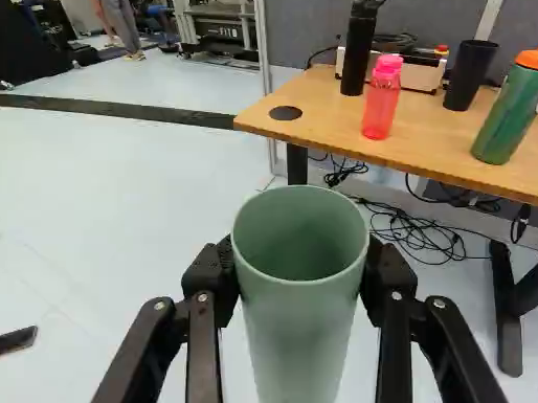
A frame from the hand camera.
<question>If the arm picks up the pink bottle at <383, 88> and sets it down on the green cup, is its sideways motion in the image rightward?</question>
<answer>No.</answer>
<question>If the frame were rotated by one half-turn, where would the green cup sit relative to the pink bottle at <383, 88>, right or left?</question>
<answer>Right.</answer>
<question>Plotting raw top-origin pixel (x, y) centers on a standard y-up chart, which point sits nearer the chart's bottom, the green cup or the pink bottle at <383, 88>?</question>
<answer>The pink bottle.</answer>
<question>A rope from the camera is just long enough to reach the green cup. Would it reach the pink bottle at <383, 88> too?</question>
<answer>No.</answer>
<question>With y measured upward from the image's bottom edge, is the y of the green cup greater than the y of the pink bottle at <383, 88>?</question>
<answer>No.</answer>
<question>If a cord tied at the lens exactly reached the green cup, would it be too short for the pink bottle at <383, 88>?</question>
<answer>Yes.</answer>
